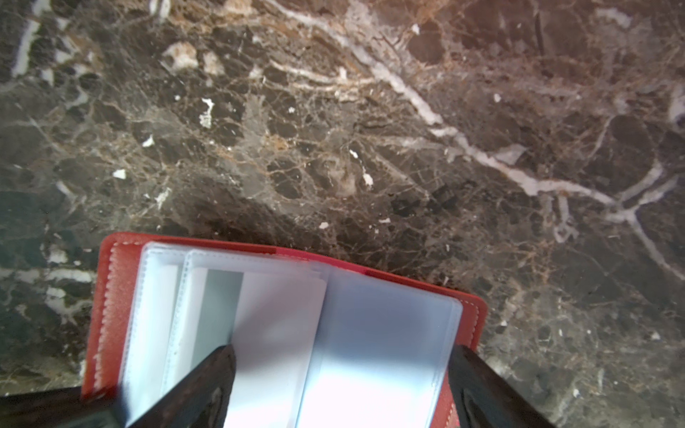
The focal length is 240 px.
Looking at the image, is the red card holder seen at <103, 381> situated on the gripper's left or right? Format: JSON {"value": "left"}
Please tell me the depth of the red card holder seen at <103, 381> as seen from the camera. I need it in inches. Format: JSON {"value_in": 3.3}
